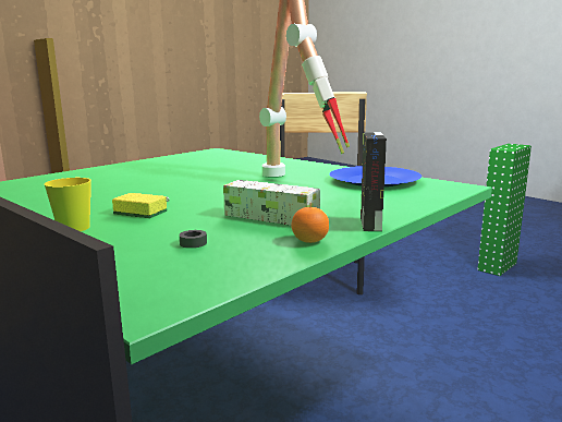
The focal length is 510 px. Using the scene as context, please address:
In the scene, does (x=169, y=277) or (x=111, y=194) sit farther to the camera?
(x=111, y=194)

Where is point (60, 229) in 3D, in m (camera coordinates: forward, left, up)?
(0.613, 0.270, -0.022)

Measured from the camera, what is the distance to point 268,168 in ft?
4.974

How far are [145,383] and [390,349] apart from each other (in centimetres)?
84.7

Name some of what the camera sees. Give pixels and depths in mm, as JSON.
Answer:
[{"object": "plate", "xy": [389, 176], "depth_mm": 1509}, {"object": "sponge", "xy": [139, 205], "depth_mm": 1117}, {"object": "box", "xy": [267, 201], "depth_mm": 1071}]

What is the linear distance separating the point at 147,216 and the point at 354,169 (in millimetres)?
693

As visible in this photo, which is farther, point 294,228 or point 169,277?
point 294,228

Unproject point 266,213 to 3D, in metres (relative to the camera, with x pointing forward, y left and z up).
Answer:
(1.079, 0.033, -0.004)

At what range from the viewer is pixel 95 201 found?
127.2cm

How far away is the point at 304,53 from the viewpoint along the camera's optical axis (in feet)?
4.275

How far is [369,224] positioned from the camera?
1010 millimetres

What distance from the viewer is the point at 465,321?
6.599 feet

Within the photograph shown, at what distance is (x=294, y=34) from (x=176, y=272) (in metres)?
0.756

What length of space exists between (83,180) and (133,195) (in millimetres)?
136

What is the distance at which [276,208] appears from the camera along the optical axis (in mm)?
1065

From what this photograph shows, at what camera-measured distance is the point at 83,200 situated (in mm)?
1014

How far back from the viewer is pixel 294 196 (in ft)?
3.400
